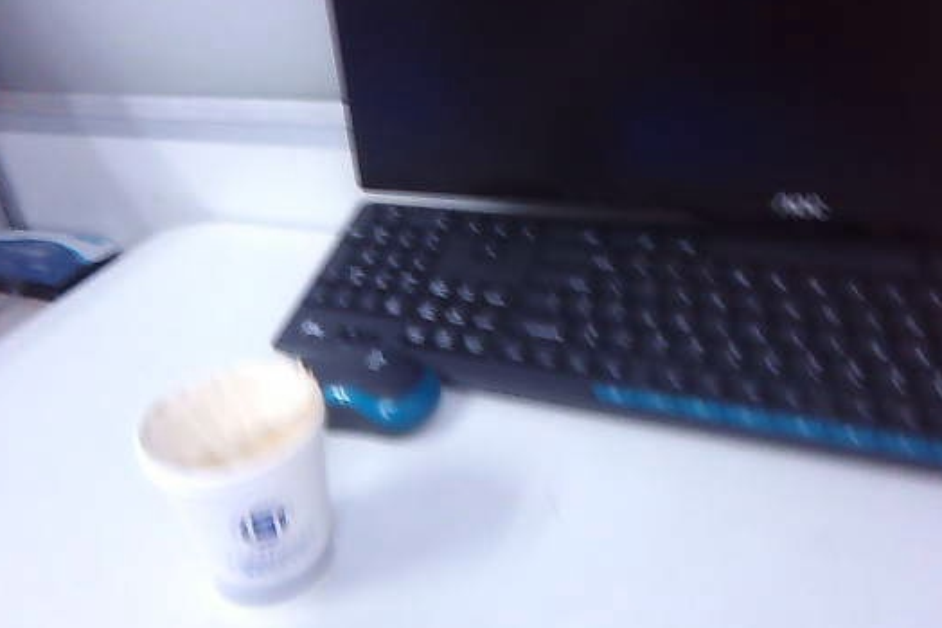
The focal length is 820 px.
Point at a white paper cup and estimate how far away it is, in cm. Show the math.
Location: (231, 445)
Edge pixels: (210, 378), (298, 583)
Apparent size = √((298 - 210)² + (583 - 378)²) = 223 px
Physical size ≈ 9.5 cm
Distance = focal length · physical size / apparent size = 820 · 9.5 / 223 = 34.9 cm
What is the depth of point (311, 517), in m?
0.340
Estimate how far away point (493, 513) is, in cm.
39.4
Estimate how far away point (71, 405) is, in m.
0.512
